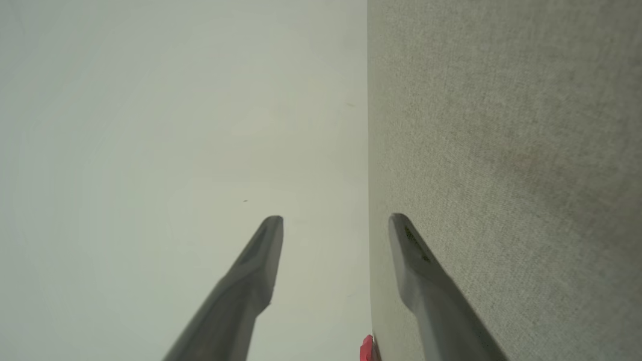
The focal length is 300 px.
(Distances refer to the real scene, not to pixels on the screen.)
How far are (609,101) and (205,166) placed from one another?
54.9 centimetres

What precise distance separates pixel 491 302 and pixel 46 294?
79.1cm

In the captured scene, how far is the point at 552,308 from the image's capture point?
107mm

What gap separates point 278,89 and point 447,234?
41.3 cm

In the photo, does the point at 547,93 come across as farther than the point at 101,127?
No

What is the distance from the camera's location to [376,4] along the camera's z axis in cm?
30.7

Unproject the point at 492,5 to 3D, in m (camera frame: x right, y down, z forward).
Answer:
(0.074, -0.076, 0.128)

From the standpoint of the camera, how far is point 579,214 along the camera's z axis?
0.094 m

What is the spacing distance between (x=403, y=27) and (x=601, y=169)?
18.6cm

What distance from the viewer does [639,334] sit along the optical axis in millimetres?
75

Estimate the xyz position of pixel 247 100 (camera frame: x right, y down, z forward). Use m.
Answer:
(-0.120, -0.132, 0.522)

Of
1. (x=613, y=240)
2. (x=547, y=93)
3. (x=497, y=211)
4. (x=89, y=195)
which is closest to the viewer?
(x=613, y=240)

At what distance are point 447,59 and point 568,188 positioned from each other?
10.1cm

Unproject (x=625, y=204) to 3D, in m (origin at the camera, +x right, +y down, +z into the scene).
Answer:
(0.093, 0.006, 0.079)

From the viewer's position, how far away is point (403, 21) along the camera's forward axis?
0.231 m

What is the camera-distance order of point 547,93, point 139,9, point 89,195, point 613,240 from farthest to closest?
point 89,195, point 139,9, point 547,93, point 613,240

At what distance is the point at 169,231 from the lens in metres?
0.575

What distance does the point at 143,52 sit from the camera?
0.490 metres

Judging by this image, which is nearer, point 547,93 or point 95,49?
point 547,93

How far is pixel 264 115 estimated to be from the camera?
20.94 inches

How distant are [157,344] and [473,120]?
2.588 ft

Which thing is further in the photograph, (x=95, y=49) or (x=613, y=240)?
(x=95, y=49)

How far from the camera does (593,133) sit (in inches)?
3.47
